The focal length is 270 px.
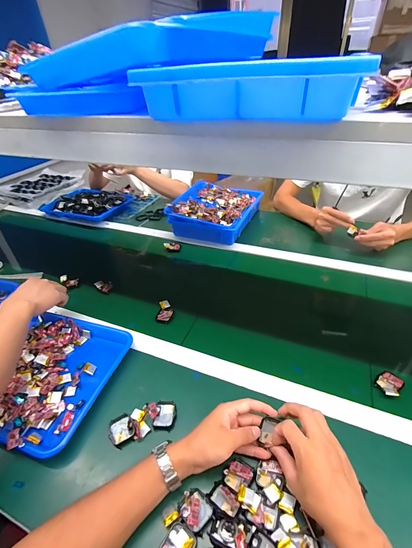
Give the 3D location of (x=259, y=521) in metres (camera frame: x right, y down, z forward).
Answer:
(0.068, 0.314, 0.331)

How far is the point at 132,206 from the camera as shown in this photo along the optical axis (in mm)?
1111

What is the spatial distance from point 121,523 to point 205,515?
0.345 ft

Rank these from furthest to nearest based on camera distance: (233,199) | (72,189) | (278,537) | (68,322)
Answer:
(72,189) > (233,199) > (68,322) > (278,537)

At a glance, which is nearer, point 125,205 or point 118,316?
point 118,316

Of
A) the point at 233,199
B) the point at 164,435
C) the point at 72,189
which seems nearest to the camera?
the point at 164,435

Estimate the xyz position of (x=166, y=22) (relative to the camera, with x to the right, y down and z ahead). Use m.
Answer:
(-0.041, -0.257, 0.291)

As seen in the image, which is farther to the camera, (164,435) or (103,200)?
(103,200)

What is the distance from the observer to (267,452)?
377 millimetres

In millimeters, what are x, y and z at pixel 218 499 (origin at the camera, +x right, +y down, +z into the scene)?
(17, 302, 350)

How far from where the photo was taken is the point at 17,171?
1.513m

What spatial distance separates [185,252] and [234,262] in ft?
0.605

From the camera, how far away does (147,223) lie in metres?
1.052

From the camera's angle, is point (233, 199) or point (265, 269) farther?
point (233, 199)

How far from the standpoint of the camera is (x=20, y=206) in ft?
3.718

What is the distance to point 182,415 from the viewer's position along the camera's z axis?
481mm

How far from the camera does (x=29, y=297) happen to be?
1.648 feet

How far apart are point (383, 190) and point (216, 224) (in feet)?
1.949

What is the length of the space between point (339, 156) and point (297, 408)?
31.7 cm

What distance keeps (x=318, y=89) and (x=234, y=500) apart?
462 millimetres

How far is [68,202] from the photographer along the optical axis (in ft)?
3.580

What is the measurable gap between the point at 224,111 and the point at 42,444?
525 millimetres

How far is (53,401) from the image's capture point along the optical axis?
0.460m
